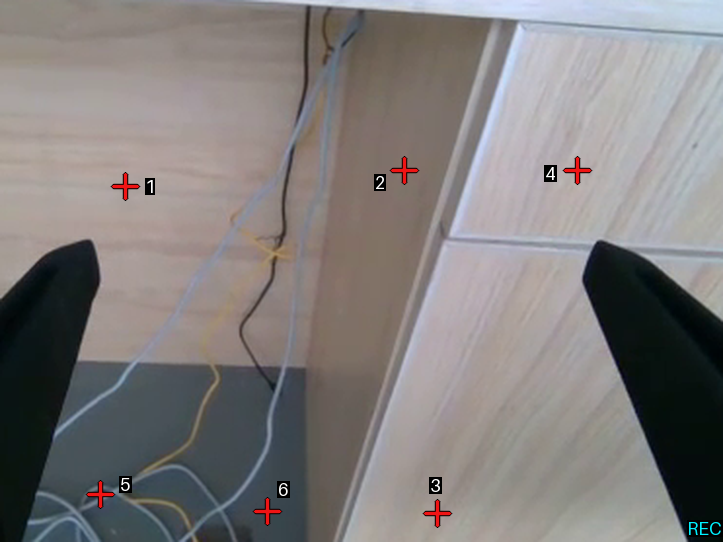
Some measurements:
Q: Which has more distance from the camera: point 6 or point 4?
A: The more distant is point 6.
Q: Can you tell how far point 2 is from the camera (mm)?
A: That's 470 mm.
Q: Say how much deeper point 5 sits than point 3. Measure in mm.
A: Just about 373 mm.
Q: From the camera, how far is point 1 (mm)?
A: I'd estimate 923 mm.
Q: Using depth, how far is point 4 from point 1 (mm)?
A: I get 730 mm.
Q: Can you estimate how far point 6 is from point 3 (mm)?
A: Roughly 491 mm.
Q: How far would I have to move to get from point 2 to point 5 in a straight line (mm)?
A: Looks like 854 mm.
